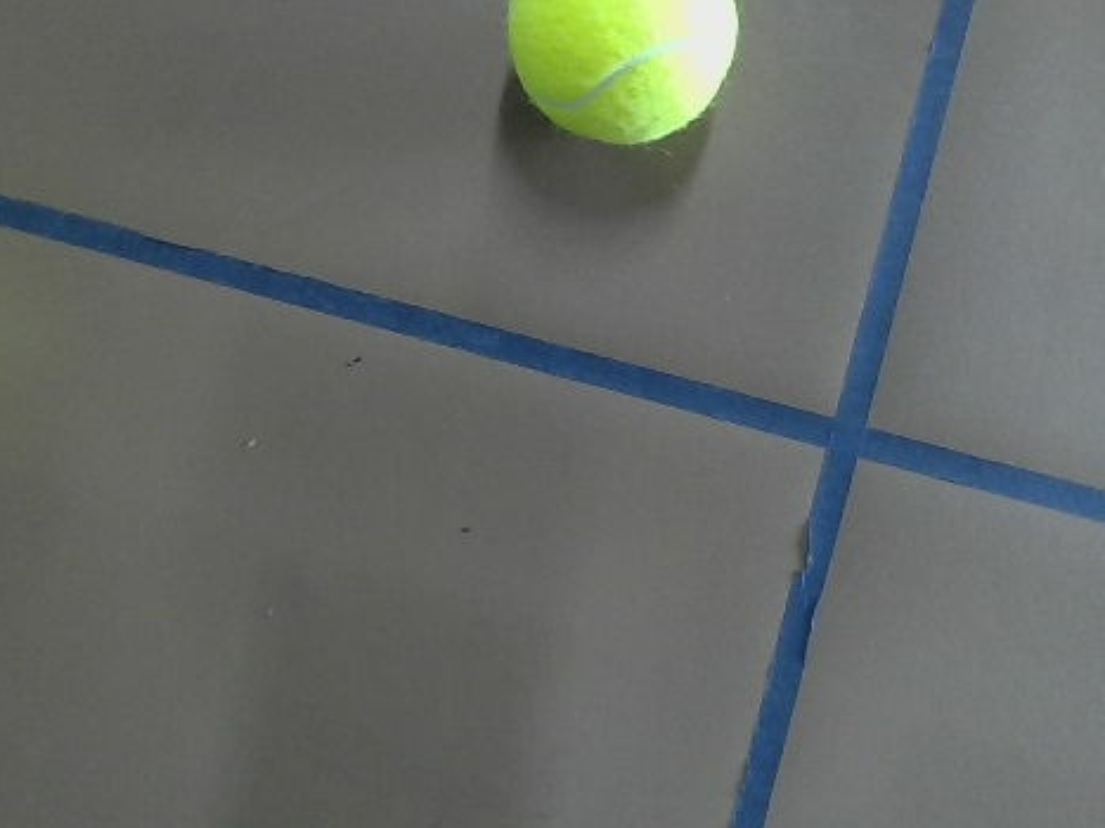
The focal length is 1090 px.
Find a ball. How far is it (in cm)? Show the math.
Pixel: (623, 5)
Endpoints: (507, 24), (737, 24)
Span in pixels = 737 - 507 = 230 px
True span ≈ 6.6 cm
Distance = focal length * true span / span in pixels = 1090 * 6.6 / 230 = 31.3 cm
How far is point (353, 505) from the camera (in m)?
0.352
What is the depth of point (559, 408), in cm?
35.3
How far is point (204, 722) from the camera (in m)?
0.347
